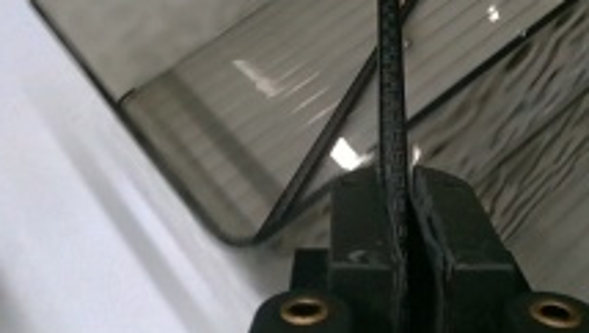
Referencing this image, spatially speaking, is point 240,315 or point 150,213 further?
point 150,213

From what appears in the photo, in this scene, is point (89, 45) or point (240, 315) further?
point (89, 45)

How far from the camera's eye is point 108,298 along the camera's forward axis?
25.2cm

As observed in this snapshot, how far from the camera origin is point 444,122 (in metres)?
0.190

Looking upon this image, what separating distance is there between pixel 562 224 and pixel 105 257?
19.0 centimetres

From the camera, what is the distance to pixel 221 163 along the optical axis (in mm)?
276

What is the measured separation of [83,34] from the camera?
0.269m

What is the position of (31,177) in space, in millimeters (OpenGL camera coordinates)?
(-124, -5, -293)

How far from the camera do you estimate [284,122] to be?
27.9 cm

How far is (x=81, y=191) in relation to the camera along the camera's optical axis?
0.284m

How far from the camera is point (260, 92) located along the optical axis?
0.957 ft

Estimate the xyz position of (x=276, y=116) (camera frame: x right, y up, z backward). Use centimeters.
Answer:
(-0.8, 2.3, -28.2)

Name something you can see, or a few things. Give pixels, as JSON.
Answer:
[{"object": "held black chopstick", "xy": [392, 34]}]

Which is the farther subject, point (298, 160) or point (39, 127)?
point (39, 127)

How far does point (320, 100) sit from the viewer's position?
0.925 feet

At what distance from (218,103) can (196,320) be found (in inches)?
4.19

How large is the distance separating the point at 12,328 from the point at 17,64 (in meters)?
0.151
